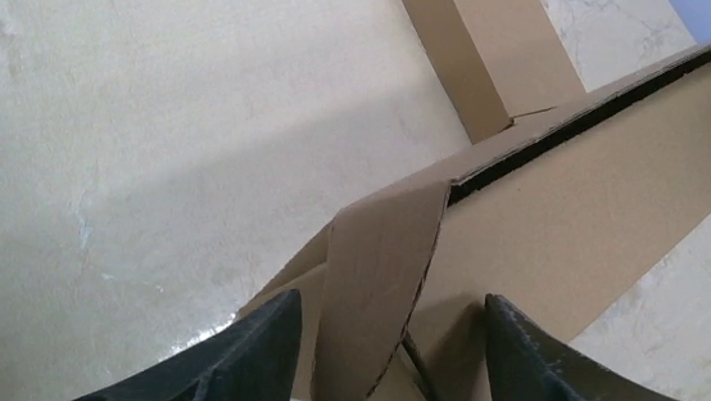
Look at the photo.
### How far to the left or right of where the gripper is pointing is the small brown cardboard carton near (552, 216)? No need to be exact.
0.05 m right to line up with the small brown cardboard carton near (552, 216).

### Work out how far the gripper fingertips are from the box near (503, 66). No need to be exact.
It measures 0.28 m.

